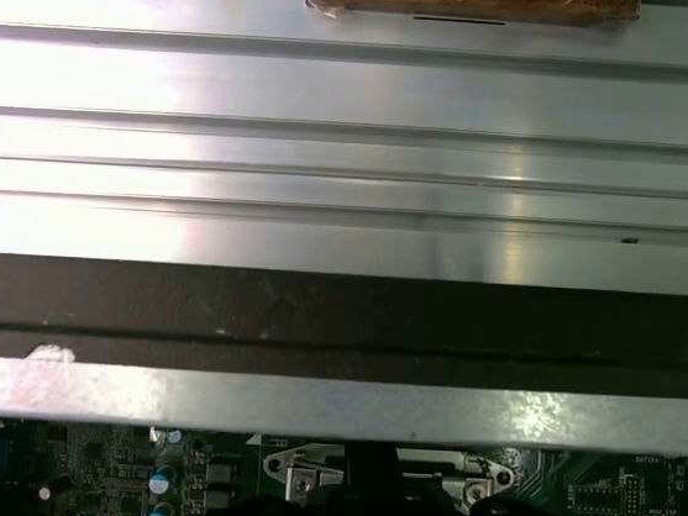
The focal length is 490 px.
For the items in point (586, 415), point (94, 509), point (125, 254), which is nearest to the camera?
point (586, 415)

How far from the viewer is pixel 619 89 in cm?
24.1

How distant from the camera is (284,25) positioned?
9.33 inches

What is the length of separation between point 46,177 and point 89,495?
14.8 cm

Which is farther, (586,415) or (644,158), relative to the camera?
(644,158)

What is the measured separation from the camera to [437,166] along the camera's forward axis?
0.784 feet

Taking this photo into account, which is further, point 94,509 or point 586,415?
point 94,509

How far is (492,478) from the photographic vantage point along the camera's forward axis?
0.197 meters

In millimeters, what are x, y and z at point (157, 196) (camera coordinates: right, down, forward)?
(-90, -30, 237)

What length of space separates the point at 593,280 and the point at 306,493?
0.543ft

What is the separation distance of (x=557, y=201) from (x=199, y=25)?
0.194 metres

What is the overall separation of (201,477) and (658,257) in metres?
0.234

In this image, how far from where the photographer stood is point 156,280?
2.13 inches

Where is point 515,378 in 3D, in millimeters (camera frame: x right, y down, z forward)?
(21, 15, 60)

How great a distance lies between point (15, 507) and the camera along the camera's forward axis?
0.596ft

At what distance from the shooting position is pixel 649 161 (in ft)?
0.790

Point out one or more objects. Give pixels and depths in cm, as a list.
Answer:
- cpu cover [309,468]: 19.5 cm

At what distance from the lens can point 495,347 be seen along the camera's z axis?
0.197 ft
